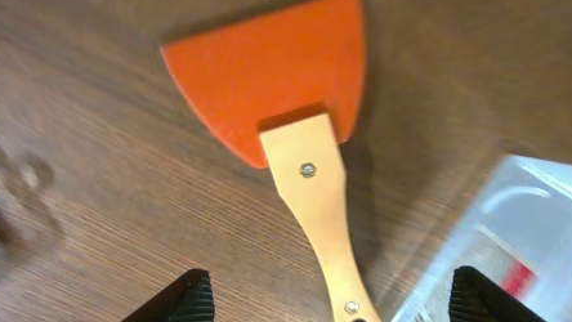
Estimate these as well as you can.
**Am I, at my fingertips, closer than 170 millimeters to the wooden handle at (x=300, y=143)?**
yep

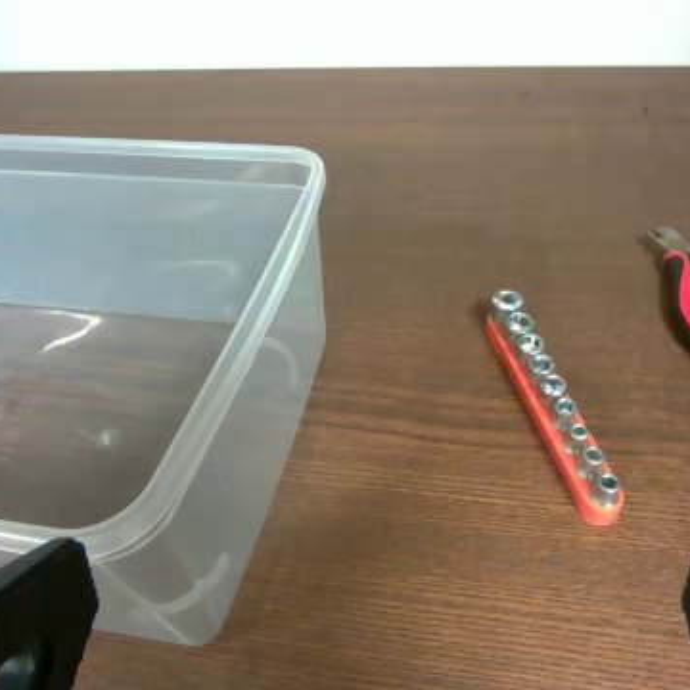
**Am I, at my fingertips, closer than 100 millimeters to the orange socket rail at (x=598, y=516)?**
nope

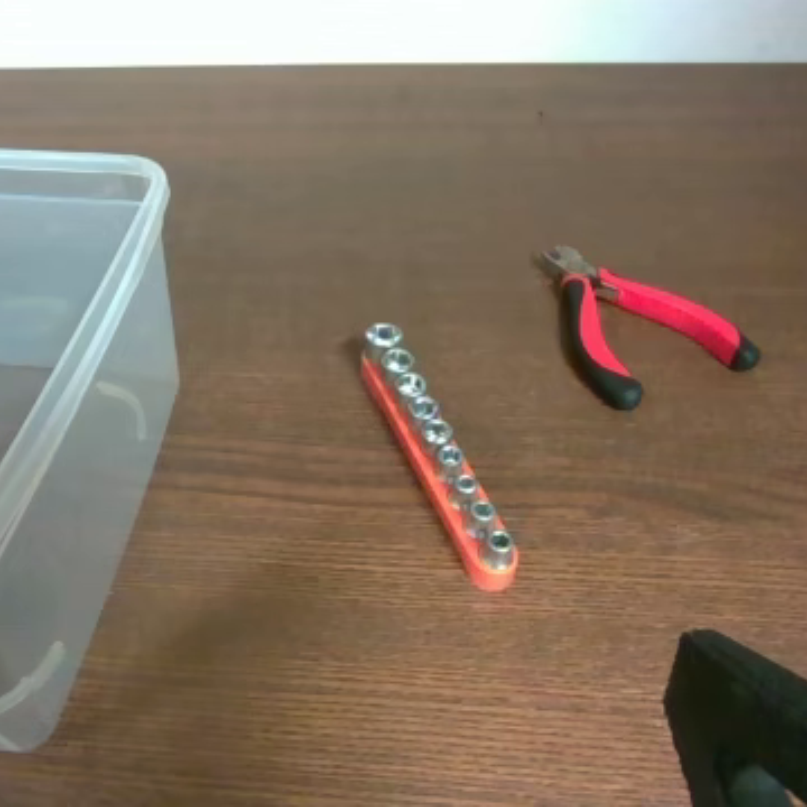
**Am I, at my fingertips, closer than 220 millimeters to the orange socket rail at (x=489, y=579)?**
yep

